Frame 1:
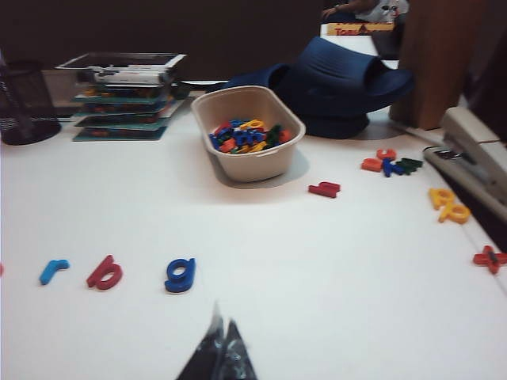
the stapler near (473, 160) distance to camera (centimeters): 39.0
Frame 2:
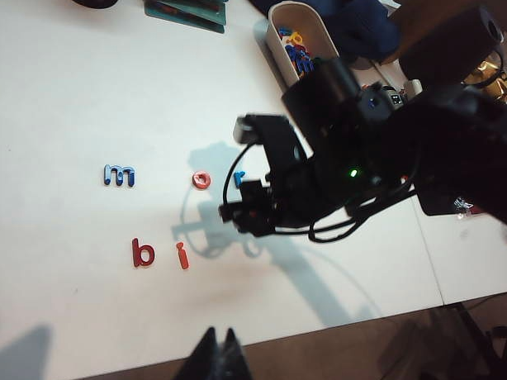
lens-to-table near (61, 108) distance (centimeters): 44.6
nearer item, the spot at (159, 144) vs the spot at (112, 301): spot at (112, 301)
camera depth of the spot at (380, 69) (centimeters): 80.7
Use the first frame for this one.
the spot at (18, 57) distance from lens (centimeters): 67.2
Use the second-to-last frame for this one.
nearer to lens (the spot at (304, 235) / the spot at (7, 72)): spot at (304, 235)
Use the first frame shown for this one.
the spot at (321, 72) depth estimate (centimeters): 47.4
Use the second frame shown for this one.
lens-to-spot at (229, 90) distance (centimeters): 58.3
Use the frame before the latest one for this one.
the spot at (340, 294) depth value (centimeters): 27.5
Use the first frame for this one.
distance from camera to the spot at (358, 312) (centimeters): 26.2
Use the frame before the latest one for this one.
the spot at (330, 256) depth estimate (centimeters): 31.1
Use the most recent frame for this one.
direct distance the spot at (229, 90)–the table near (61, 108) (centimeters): 24.2
